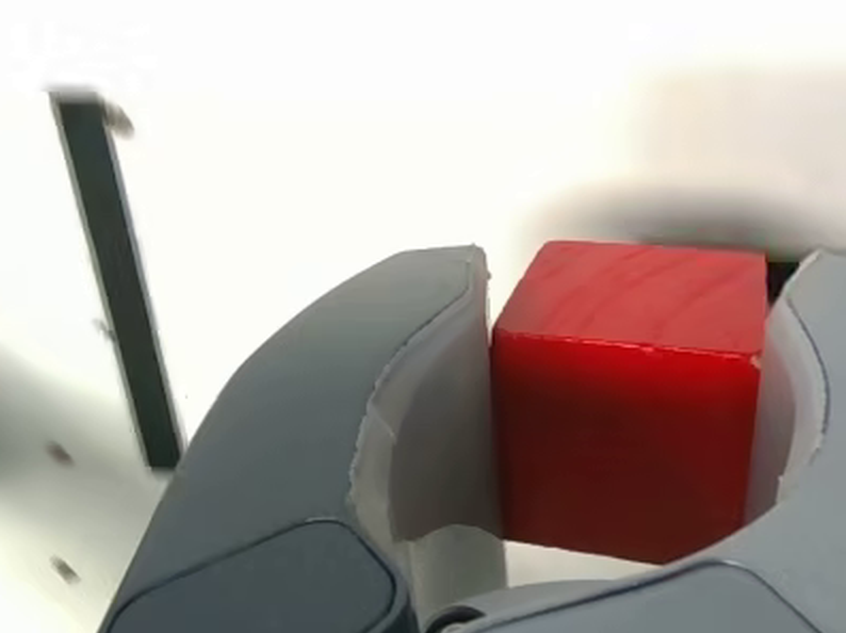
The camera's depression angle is 60°.
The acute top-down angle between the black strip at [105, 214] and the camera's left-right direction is 86°.
